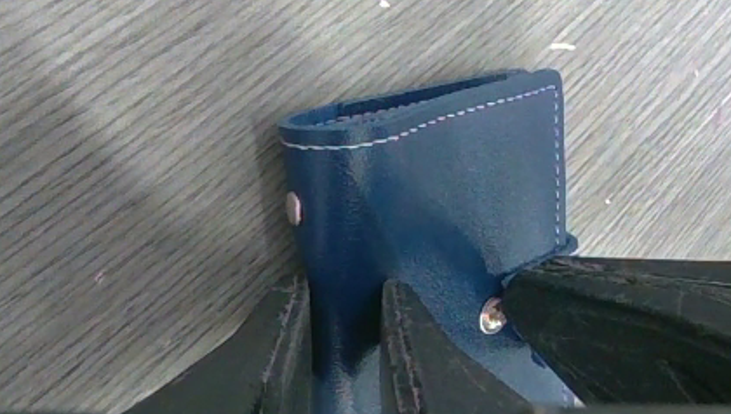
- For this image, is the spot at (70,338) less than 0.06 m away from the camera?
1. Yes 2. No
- 2. No
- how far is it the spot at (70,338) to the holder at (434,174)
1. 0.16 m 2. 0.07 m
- 2. 0.07 m
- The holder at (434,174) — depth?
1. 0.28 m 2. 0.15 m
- 2. 0.15 m
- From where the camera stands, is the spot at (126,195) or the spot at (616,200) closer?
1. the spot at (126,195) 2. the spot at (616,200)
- 1. the spot at (126,195)
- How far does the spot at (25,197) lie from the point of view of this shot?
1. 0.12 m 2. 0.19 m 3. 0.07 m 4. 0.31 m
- 1. 0.12 m
